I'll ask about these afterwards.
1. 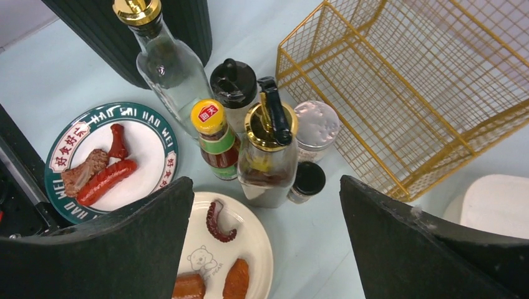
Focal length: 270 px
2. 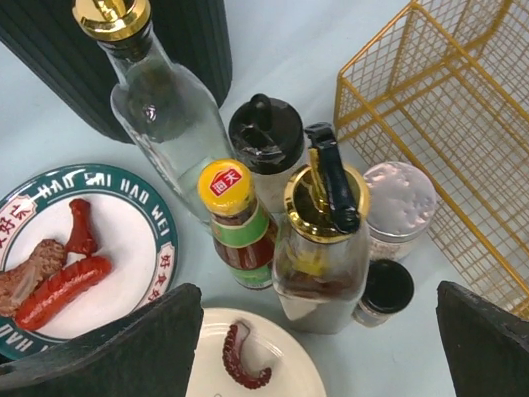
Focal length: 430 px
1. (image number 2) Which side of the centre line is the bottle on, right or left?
left
